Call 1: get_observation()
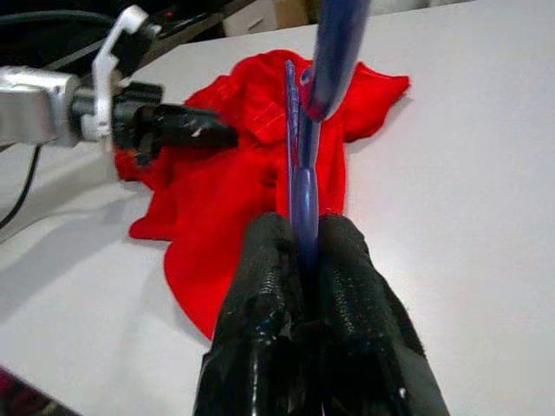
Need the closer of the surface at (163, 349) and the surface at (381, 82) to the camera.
surface at (163, 349)
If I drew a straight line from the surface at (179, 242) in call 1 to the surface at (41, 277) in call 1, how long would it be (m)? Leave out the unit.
0.141
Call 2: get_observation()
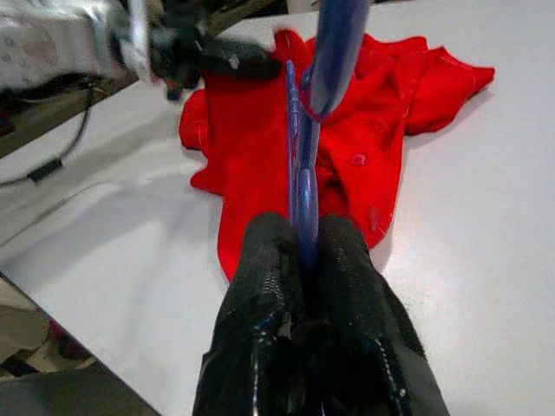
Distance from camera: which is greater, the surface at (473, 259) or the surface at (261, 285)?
surface at (473, 259)
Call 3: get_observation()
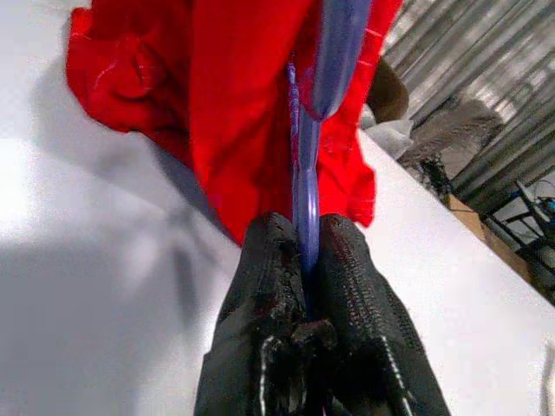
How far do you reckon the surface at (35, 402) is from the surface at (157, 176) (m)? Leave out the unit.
0.135
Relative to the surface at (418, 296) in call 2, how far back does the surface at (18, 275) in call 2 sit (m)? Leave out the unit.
0.100
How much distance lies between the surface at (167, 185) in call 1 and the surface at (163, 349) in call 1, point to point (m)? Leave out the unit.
0.167
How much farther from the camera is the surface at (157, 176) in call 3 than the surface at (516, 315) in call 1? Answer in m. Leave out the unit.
0.049
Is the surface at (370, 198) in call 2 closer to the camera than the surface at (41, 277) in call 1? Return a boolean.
True
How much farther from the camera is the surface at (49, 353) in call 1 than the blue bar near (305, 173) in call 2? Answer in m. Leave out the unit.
0.147
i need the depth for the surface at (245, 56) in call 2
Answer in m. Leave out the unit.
0.284
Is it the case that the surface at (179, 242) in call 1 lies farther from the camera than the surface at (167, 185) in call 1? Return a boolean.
False
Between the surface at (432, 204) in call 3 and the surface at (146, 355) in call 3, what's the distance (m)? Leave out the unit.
0.527
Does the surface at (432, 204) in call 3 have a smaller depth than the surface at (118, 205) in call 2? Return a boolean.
False
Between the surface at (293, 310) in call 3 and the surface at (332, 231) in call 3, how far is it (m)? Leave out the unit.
0.025
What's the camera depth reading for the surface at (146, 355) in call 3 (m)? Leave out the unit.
0.147
